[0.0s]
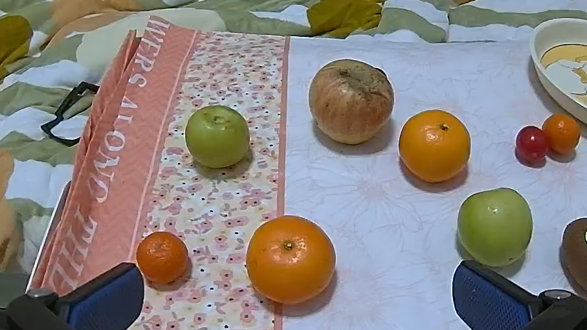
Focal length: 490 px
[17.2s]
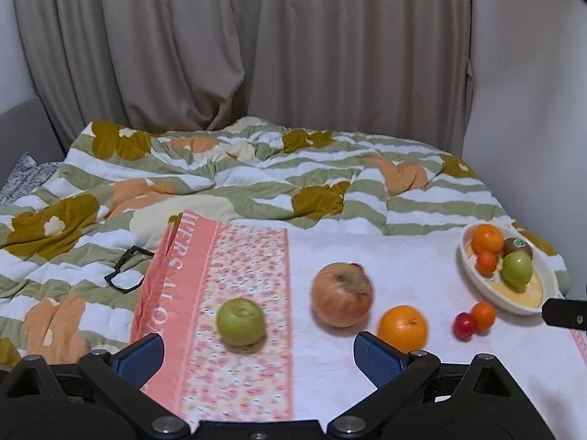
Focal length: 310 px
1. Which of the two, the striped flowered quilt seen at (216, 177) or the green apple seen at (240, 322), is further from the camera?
Farther: the striped flowered quilt
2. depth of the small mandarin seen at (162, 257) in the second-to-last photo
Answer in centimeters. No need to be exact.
I'd estimate 31 cm.
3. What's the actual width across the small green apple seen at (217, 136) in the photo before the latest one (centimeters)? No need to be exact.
About 5 cm, judging by the image.
